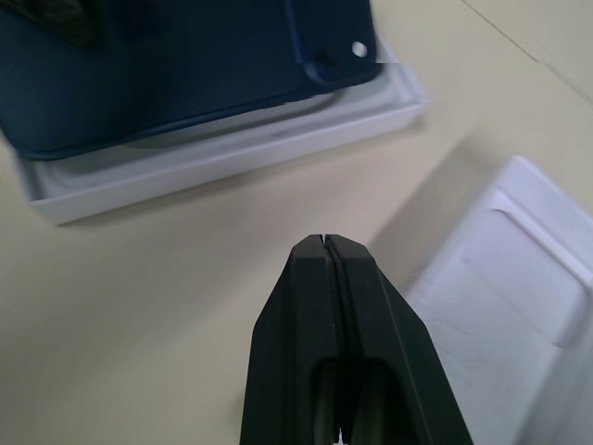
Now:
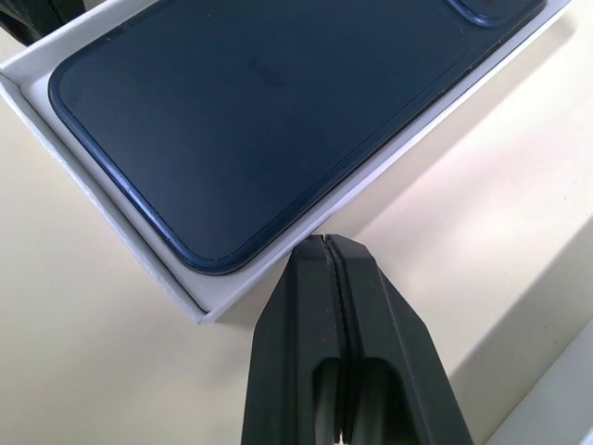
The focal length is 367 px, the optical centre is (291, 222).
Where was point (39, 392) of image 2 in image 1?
out of view
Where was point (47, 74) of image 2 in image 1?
out of view
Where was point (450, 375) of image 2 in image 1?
hidden
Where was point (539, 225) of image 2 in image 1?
hidden
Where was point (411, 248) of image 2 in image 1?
[223, 268]
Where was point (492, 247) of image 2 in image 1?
hidden
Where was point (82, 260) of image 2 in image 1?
out of view
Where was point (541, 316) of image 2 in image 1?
hidden
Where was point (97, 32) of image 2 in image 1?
out of view
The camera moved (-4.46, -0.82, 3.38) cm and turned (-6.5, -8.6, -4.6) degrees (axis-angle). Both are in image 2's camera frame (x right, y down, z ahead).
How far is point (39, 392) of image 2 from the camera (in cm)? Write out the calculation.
Same point in image 1: out of view, so can't triangulate
Depth ≈ 10.0 cm
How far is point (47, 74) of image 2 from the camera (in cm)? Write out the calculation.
Same point in image 1: out of view, so can't triangulate
Depth ≈ 10.0 cm
